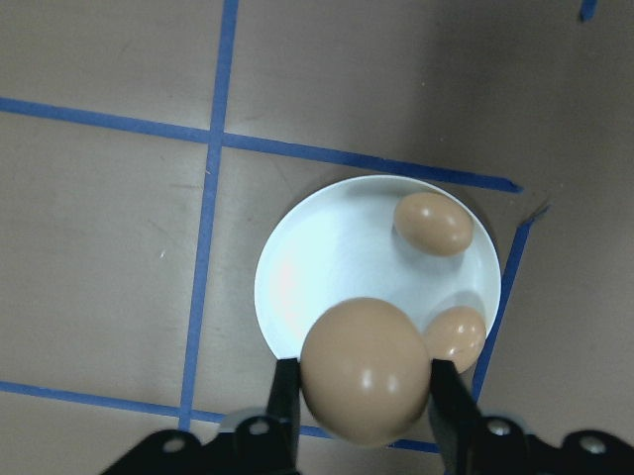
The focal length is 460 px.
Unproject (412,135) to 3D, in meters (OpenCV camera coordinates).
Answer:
(0.065, -0.074, 0.328)

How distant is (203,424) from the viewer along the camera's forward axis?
389 mm

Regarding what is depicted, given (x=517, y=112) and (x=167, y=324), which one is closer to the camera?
(x=517, y=112)

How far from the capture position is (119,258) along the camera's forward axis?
35.2 centimetres

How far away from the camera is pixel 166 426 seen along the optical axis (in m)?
0.39

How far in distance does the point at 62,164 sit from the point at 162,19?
127 millimetres

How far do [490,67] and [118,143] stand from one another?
0.882 ft

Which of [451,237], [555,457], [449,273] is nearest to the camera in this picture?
[555,457]

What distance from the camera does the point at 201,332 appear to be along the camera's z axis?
0.37 meters

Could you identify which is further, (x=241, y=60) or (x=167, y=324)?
(x=167, y=324)

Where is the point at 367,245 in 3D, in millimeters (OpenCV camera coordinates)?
(34, 6, 343)

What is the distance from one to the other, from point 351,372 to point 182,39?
0.902 ft

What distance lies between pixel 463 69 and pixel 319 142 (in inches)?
4.38

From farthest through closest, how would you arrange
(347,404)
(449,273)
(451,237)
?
(449,273) > (451,237) > (347,404)

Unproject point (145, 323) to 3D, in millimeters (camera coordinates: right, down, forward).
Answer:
(-141, 68, 366)

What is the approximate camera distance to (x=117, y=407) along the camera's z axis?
1.265 feet

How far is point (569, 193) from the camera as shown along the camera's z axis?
33.8cm

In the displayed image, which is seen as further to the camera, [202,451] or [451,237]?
[451,237]

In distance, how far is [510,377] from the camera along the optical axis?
37.7 centimetres

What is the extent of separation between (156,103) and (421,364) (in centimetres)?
27.3

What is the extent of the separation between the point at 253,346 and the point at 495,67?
0.906ft

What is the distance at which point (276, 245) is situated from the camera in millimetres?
339

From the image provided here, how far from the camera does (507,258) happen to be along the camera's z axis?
13.81 inches
